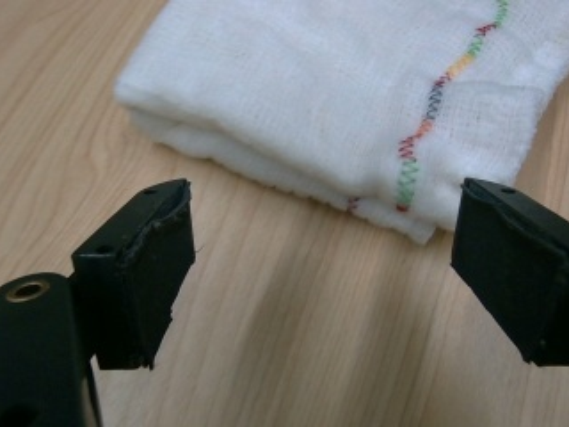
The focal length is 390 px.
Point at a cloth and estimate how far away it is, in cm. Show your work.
Position in the image: (360, 102)
Edges: (134, 120), (536, 120)
Span in the image = 536 - 134 = 402 px
Physical span ≈ 13.4 cm
Depth = focal length × physical span / span in the image = 390 × 13.4 / 402 = 13.0 cm
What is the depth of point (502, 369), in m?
0.11
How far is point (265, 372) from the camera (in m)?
0.12
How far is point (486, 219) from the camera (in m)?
0.09
